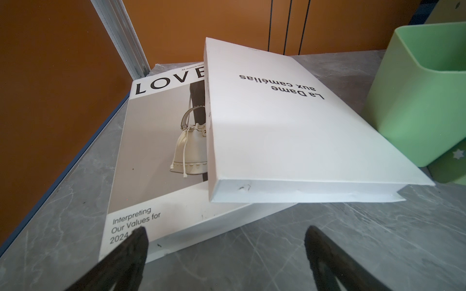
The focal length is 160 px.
### How far off is the thick white book @ (x=159, y=199) from the hand's fingertips? [m] Tell me briefly.
That's about 0.073 meters.

